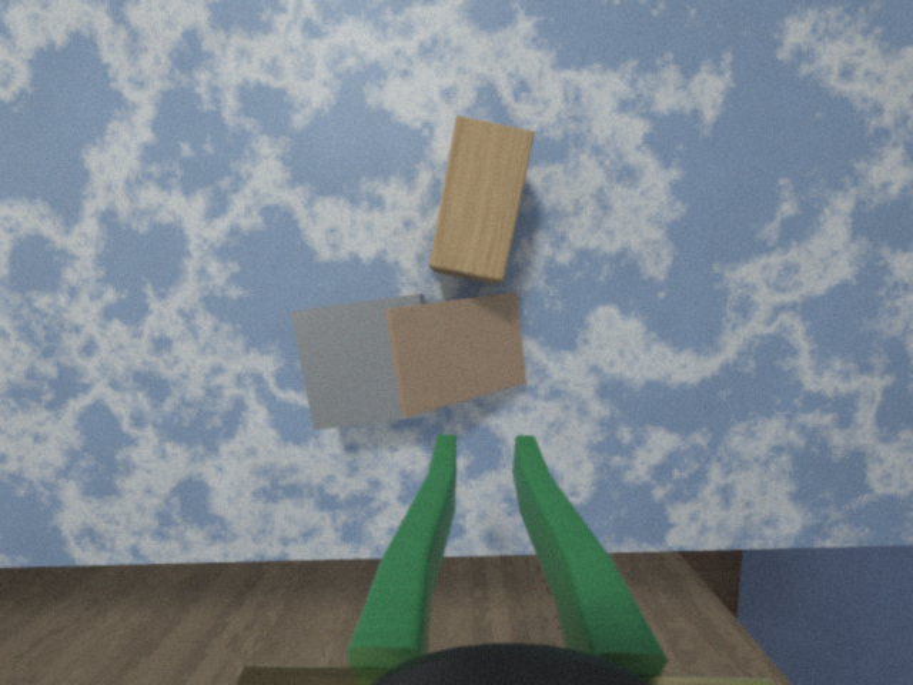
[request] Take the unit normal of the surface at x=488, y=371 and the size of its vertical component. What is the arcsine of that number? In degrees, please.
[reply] 63°
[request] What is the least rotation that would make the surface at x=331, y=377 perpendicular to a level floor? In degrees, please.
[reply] 90°
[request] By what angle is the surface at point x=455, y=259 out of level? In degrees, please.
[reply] 0°
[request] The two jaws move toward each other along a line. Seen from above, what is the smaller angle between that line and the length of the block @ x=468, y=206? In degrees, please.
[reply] 79°
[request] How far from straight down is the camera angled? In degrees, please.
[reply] 8°
